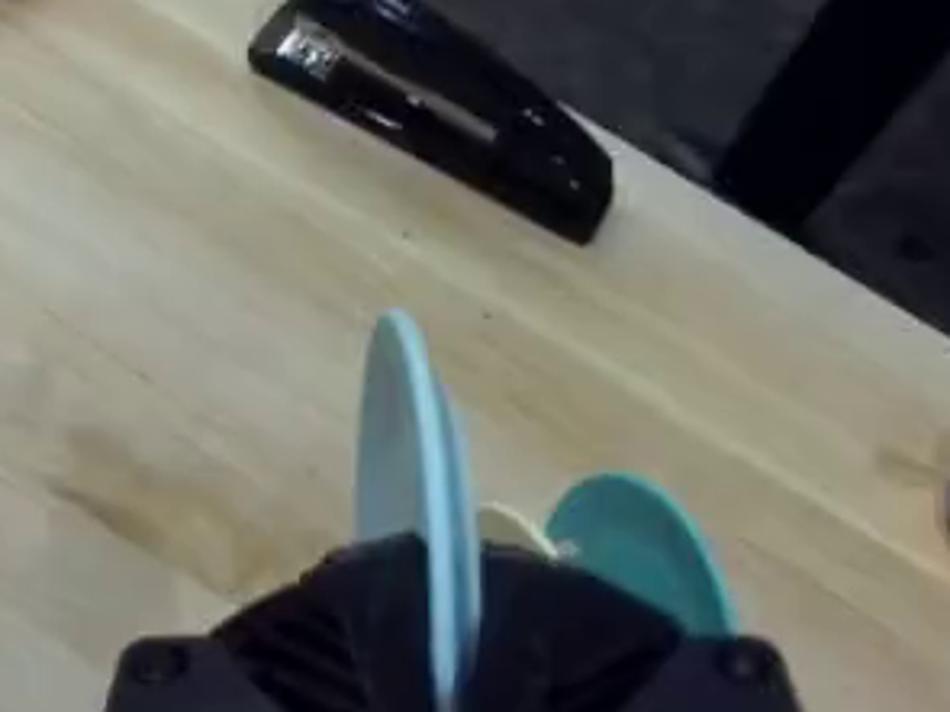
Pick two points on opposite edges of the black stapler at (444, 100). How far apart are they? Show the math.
Physical size ~ 5.7 cm
Endpoints: (415, 154), (475, 43)
Apparent size = sqrt((475 - 415)**2 + (154 - 43)**2) = 126 px
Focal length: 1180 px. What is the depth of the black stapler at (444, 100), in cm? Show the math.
Distance = focal length * physical size / apparent size = 1180 * 5.7 / 126 = 53.4 cm
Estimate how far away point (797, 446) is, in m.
0.549
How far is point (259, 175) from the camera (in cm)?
53.5
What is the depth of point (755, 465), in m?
0.539
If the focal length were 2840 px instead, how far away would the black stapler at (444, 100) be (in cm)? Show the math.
Distance = focal length * physical size / apparent size = 2840 * 5.7 / 126 = 128.5 cm
